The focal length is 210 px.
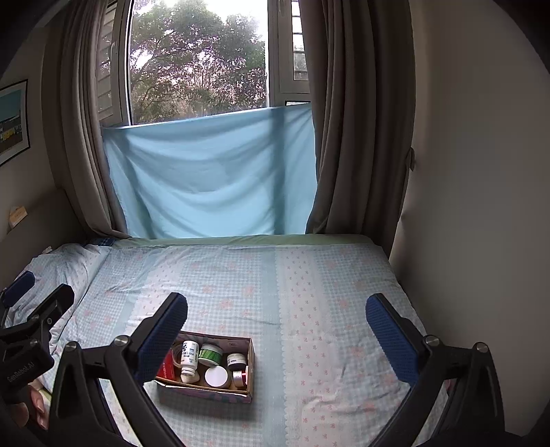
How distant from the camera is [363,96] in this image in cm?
68.6

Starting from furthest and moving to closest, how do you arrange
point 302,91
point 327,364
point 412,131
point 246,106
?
point 246,106 → point 302,91 → point 412,131 → point 327,364

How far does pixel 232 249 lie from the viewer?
0.990m

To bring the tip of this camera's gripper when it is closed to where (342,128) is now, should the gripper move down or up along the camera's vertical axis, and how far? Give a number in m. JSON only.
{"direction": "up", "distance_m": 0.477}

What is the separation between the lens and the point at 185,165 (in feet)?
3.455

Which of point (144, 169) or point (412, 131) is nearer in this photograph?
point (412, 131)

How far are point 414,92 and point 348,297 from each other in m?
0.946

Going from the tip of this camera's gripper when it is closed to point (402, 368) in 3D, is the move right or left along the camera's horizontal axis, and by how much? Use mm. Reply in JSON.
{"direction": "right", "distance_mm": 56}

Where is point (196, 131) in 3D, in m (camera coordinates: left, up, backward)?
(0.416, 0.548, -0.959)

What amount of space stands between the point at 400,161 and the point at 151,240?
1366 mm

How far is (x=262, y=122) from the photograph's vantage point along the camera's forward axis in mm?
953

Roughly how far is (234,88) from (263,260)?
879mm

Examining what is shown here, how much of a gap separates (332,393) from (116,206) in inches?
57.82

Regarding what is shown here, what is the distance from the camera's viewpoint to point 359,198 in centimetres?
98.1

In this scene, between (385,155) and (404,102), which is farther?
(385,155)

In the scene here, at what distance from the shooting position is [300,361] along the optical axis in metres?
0.562

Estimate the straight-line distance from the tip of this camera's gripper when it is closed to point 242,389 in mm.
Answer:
541

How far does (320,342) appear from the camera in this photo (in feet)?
2.006

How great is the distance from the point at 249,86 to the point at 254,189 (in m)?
0.574

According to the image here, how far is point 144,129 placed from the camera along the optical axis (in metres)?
0.914

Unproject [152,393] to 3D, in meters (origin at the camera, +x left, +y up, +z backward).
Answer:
(0.380, -0.489, -0.429)

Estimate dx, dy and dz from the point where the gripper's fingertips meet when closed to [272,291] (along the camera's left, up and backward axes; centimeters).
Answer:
(1.3, -17.8, -65.9)

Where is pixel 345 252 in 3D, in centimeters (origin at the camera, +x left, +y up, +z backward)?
(-32.8, -8.0, -94.4)

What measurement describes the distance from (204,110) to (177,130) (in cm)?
17.5

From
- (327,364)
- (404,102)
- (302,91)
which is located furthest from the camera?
(302,91)

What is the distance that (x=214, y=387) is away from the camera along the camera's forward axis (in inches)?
18.36

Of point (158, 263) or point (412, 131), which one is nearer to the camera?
point (412, 131)
